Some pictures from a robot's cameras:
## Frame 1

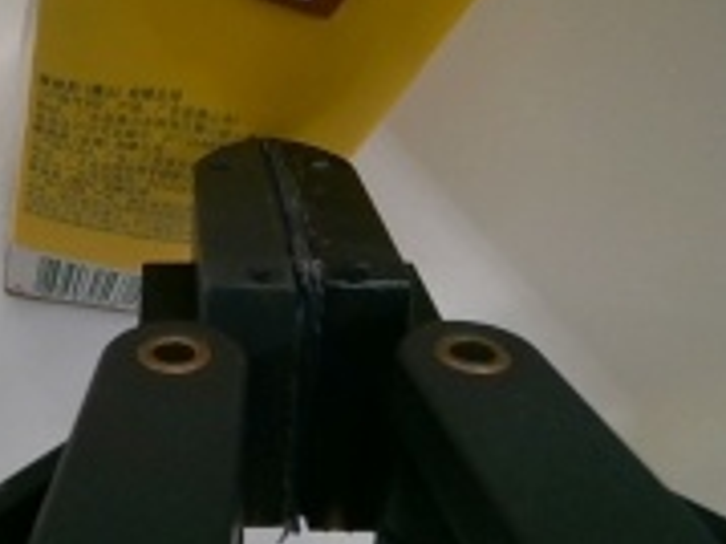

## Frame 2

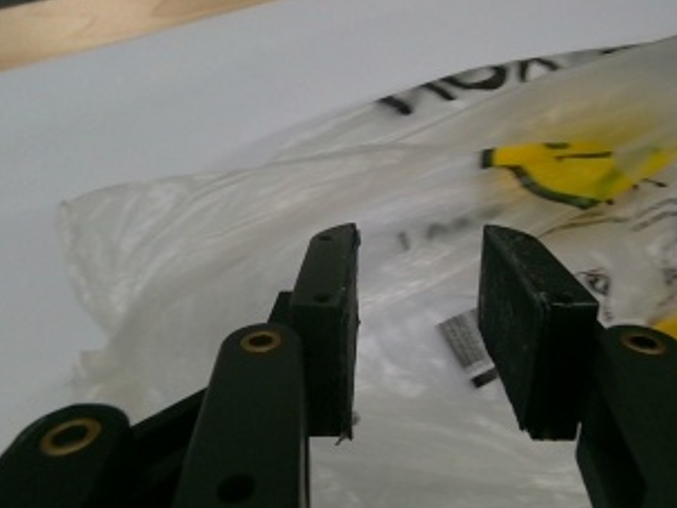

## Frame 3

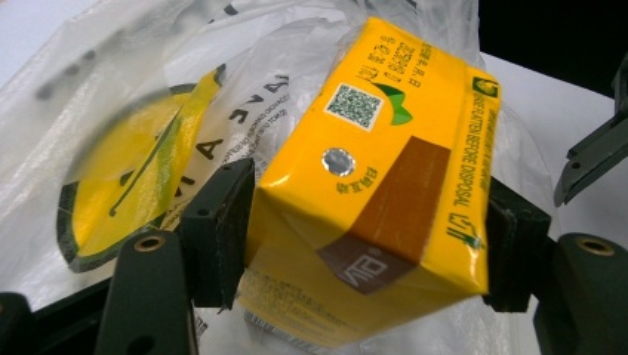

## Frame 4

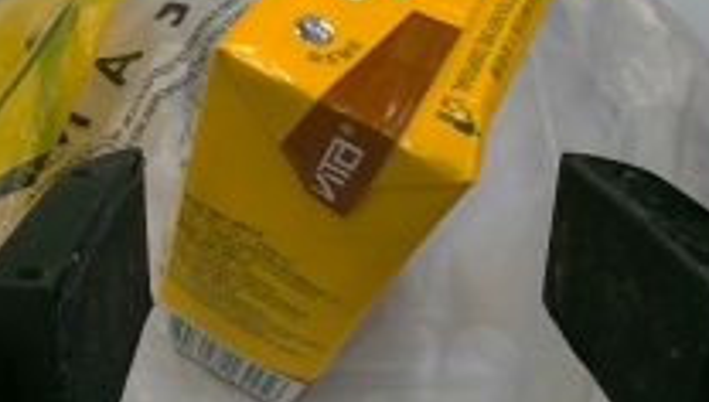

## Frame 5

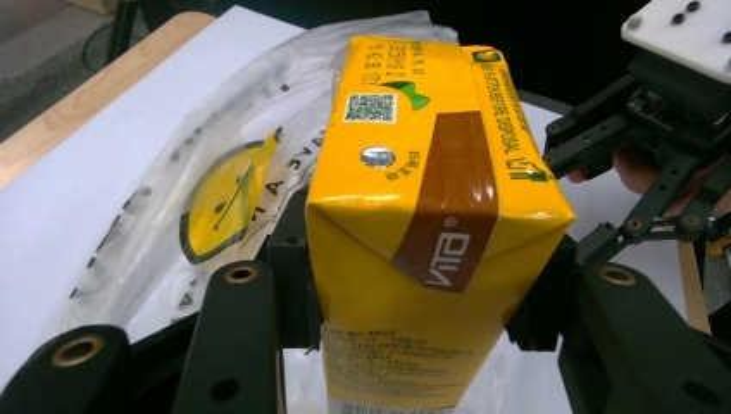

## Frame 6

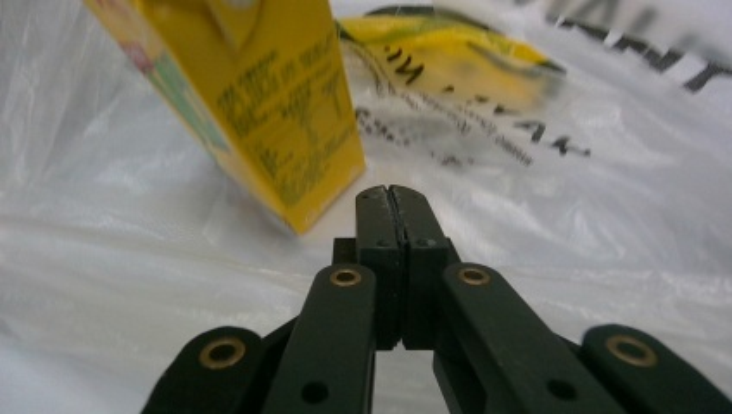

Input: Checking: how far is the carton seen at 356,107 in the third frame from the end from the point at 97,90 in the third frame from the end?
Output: About 0.140 m.
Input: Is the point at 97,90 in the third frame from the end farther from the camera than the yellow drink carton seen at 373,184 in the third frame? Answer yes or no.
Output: Yes.
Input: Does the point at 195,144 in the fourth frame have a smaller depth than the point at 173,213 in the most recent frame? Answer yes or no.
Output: Yes.
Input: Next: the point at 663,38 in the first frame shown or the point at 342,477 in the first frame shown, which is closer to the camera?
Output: The point at 342,477 in the first frame shown.
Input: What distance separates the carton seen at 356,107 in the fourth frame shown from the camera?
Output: About 0.104 m.
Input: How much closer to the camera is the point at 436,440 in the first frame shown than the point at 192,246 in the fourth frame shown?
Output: 0.072 m.
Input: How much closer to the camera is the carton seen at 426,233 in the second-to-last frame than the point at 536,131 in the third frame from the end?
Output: 0.197 m.
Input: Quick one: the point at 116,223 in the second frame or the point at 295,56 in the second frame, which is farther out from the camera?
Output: The point at 295,56 in the second frame.
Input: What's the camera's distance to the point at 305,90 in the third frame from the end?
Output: About 0.103 m.
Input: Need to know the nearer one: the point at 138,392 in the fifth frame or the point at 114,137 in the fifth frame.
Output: The point at 138,392 in the fifth frame.
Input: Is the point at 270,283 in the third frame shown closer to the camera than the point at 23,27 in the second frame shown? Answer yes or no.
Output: Yes.
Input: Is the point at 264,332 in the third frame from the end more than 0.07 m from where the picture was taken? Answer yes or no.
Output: Yes.
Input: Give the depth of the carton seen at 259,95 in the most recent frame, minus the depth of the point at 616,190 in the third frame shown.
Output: -0.138 m.
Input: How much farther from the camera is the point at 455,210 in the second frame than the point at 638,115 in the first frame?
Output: 0.047 m.
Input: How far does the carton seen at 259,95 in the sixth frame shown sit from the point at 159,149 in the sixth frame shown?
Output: About 0.117 m.
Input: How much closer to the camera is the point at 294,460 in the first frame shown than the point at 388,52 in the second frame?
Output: 0.156 m.
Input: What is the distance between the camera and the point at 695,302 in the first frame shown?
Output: About 0.164 m.
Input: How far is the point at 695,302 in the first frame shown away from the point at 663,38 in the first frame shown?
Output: About 0.048 m.
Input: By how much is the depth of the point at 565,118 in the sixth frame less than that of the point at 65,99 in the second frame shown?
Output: 0.041 m.
